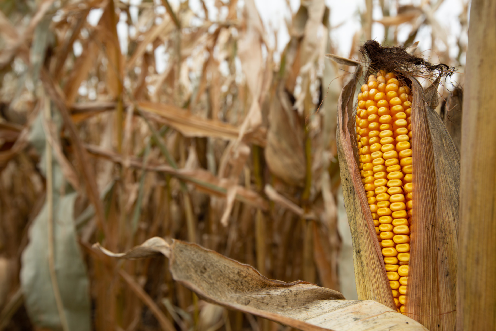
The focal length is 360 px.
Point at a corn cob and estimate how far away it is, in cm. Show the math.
Position in the image: (387, 171)
Edges: (379, 71), (401, 311)
Apparent size = √((401 - 379)² + (311 - 71)²) = 241 px
Actual size ≈ 17.5 cm
Depth = focal length × actual size / apparent size = 360 × 17.5 / 241 = 26.1 cm
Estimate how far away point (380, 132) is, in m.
0.267
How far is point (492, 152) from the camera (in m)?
0.193
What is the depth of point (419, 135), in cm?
24.8
